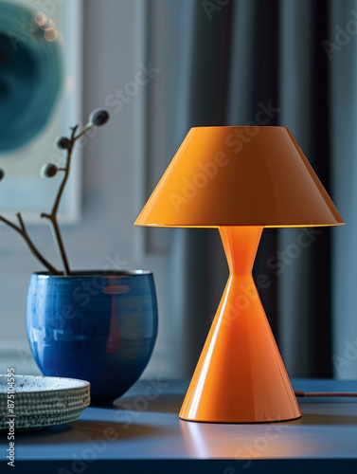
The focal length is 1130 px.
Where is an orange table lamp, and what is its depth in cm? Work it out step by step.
Location: (240, 214)
Opposite edges: (238, 129), (240, 422)
Apparent size = sqrt((240 - 238)**2 + (422 - 129)**2) = 293 px
Actual size ~ 35.0 cm
Depth = focal length * actual size / apparent size = 1130 * 35.0 / 293 = 135.0 cm
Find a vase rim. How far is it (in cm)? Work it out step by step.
Location: (95, 273)
Opposite edges: (32, 274), (151, 272)
Apparent size = sqrt((151 - 32)**2 + (274 - 272)**2) = 119 px
Actual size ~ 16.7 cm
Depth = focal length * actual size / apparent size = 1130 * 16.7 / 119 = 158.6 cm
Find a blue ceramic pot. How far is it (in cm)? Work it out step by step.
Location: (93, 327)
Opposite edges: (27, 303), (151, 349)
Apparent size = sqrt((151 - 27)**2 + (349 - 303)**2) = 132 px
Actual size ~ 17.0 cm
Depth = focal length * actual size / apparent size = 1130 * 17.0 / 132 = 145.5 cm
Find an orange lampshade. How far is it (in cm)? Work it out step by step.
Location: (240, 183)
Opposite edges: (158, 183), (319, 183)
Apparent size = 319 - 158 = 161 px
Actual size ~ 19.0 cm
Depth = focal length * actual size / apparent size = 1130 * 19.0 / 161 = 133.4 cm
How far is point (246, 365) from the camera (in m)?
1.356
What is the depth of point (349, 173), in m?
1.931
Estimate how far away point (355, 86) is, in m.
1.949
